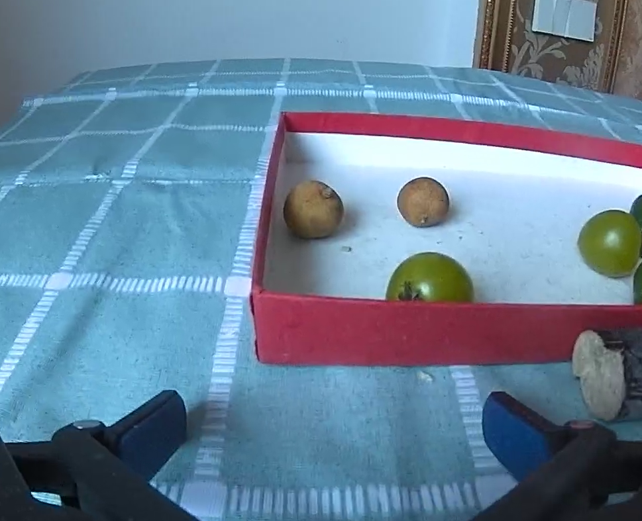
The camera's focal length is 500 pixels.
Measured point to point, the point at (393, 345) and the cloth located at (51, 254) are eighteen centimetres apart.
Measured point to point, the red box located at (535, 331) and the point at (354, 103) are thirty-four centimetres apart.
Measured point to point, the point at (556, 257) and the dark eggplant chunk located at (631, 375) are eleven centimetres apart.
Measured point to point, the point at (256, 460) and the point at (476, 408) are eight centimetres apart.
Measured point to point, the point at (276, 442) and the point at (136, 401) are five centimetres apart.
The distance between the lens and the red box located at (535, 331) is sixteen centimetres.
